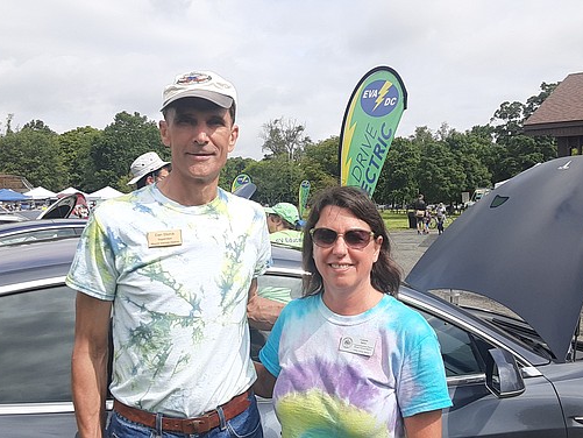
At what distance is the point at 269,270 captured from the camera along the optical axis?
92.0 inches

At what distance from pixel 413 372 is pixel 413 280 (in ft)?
5.49

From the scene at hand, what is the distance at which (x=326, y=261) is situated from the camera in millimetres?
1689

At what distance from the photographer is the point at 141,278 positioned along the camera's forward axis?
163 cm

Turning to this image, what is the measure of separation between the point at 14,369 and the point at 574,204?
8.27 feet

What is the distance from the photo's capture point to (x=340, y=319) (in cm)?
166

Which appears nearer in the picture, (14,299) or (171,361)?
(171,361)

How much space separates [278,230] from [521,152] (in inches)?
2250

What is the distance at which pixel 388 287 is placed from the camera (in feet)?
6.05

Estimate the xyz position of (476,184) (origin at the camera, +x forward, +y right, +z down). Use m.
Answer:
(58.14, 18.57, -3.45)

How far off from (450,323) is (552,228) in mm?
764

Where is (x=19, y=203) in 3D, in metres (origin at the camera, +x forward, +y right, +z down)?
(47.39, -22.04, -1.27)

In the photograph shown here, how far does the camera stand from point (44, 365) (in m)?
2.05

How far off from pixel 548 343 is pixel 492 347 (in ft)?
0.76

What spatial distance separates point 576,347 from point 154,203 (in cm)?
244

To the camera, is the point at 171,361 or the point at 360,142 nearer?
the point at 171,361

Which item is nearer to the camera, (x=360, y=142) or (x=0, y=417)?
(x=0, y=417)

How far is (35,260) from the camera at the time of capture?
2153 millimetres

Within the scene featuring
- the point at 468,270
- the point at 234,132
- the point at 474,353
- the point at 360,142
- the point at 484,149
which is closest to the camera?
the point at 234,132

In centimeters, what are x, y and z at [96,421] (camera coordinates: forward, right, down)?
(165, -55, 57)

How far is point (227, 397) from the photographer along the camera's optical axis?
5.58ft

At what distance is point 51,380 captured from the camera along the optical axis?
2.03 metres

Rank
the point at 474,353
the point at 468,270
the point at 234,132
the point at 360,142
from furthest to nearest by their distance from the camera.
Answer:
the point at 360,142, the point at 468,270, the point at 474,353, the point at 234,132
